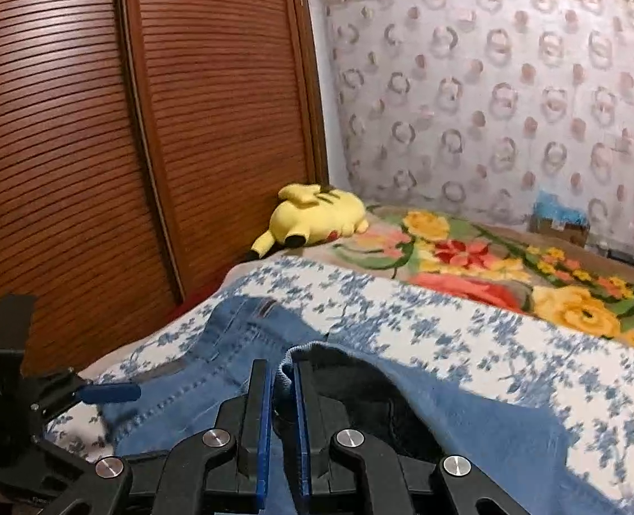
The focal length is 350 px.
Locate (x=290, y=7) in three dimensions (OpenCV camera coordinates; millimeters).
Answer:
(-72, -979, 1141)

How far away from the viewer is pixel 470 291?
0.976m

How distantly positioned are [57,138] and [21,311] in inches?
26.51

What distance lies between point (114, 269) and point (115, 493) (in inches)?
35.62

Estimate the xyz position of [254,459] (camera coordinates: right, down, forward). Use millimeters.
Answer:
(-14, 48, 75)

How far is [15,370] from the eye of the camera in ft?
0.484

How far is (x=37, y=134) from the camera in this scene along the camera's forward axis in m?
0.581

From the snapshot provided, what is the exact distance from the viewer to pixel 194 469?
66 mm

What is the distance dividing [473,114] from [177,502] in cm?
213.7

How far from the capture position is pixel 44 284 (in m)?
0.658

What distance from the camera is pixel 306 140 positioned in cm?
137.6

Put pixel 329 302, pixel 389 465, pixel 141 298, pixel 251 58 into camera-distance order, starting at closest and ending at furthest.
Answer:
1. pixel 389 465
2. pixel 329 302
3. pixel 141 298
4. pixel 251 58

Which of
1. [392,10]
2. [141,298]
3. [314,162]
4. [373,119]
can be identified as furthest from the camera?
[373,119]

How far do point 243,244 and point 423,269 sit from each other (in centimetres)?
59.2

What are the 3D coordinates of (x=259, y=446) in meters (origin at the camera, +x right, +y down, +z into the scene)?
(-0.014, 0.047, 0.079)

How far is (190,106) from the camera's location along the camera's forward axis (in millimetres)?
903

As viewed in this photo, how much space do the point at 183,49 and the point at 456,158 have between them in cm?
161.8

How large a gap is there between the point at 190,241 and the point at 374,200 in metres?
1.613

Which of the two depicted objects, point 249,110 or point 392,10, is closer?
point 249,110

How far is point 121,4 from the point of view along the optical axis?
0.637 meters

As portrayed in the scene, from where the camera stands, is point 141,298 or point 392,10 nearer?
point 141,298

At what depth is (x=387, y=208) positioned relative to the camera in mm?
1532

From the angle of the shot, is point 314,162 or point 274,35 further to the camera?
point 314,162
